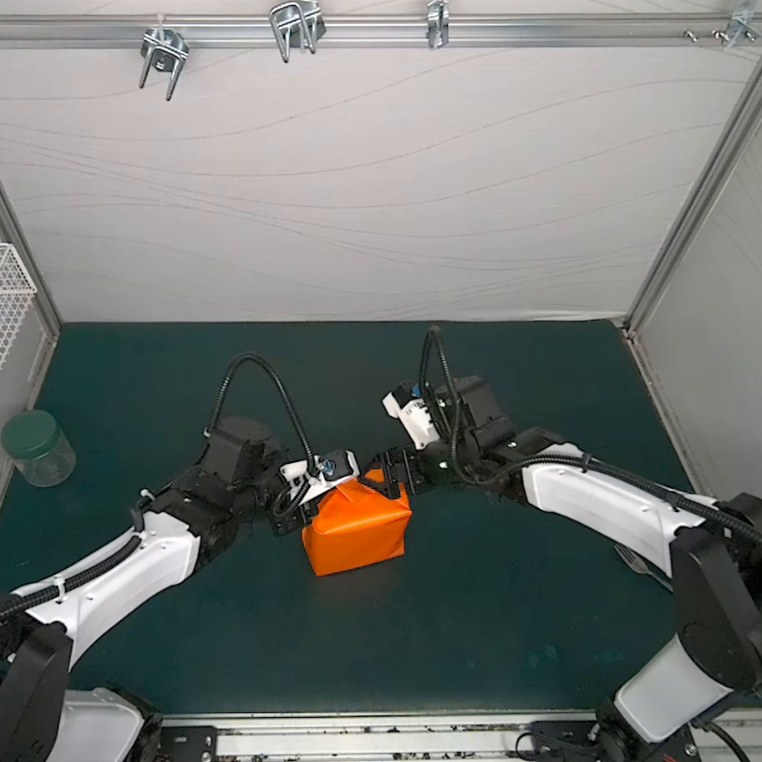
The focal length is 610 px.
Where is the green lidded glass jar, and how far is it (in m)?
(45, 455), 0.940 m
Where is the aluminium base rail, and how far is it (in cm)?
(412, 758), 76.4 cm
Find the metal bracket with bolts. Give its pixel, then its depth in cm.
(744, 25), 78.6 cm
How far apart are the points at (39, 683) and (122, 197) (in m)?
0.830
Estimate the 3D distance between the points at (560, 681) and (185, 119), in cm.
96.8
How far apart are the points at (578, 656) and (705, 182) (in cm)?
78.5
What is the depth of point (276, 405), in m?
0.718
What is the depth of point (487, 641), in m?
0.854
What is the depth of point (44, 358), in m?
1.240
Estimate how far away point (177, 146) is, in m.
0.978
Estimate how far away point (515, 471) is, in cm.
64.2
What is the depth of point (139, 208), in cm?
106.8
